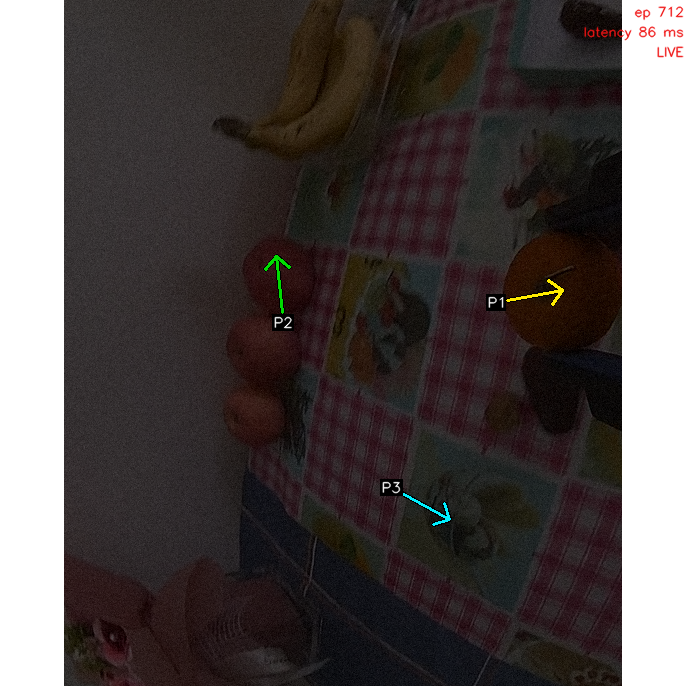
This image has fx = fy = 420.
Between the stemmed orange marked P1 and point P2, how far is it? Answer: 0.344 m.
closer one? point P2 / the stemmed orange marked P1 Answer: The stemmed orange marked P1.
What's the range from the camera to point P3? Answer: 0.292 m.
